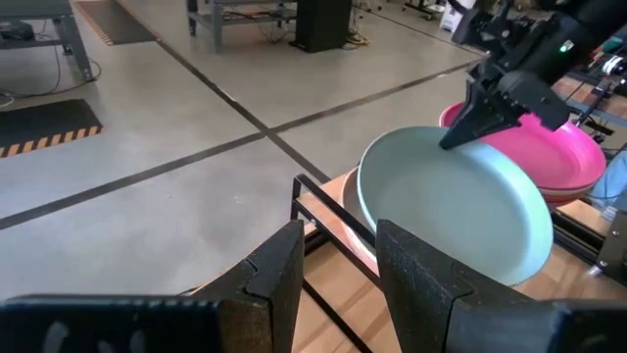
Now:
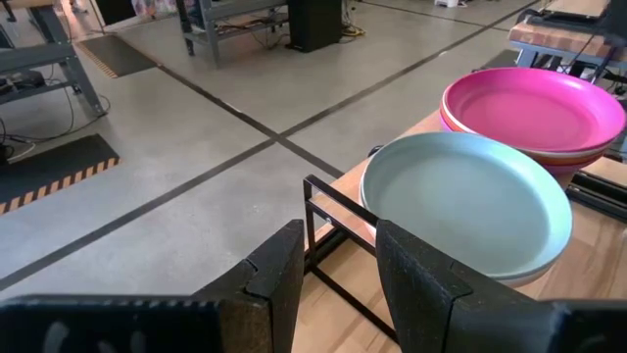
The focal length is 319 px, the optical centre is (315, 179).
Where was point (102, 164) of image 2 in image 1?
[83, 130]
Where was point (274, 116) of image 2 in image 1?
[268, 110]
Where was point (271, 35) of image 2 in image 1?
[277, 30]
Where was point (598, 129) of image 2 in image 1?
[579, 173]
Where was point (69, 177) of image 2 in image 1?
[45, 139]
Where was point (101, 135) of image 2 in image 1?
[86, 101]
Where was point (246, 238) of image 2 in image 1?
[221, 228]
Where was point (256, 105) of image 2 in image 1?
[251, 96]
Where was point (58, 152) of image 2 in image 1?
[37, 111]
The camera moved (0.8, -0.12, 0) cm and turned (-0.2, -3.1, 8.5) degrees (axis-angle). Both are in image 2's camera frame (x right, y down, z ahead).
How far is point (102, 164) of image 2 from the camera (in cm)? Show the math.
In image 1: (83, 130)
Lens distortion: small
Corrected for the turn = (83, 130) rotated by (0.2, 3.1, -8.5) degrees = (104, 163)
Disparity in x = 104 - 102 = 2 px, too small to triangulate
Depth by eye ≈ 207.2 cm
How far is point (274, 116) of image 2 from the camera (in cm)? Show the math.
In image 1: (268, 110)
Lens distortion: small
Corrected for the turn = (268, 110) rotated by (0.2, 3.1, -8.5) degrees = (276, 116)
Disparity in x = 276 - 274 = 2 px, too small to triangulate
Depth by eye ≈ 256.1 cm
